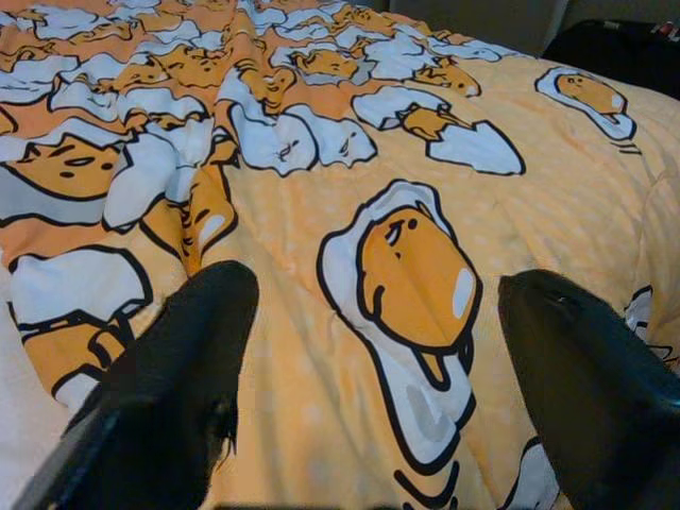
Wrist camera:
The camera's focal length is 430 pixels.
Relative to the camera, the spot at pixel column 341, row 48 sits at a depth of 75.7 centimetres.
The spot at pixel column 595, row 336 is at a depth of 7.0 centimetres.
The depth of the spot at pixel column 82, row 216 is 35.4 centimetres.
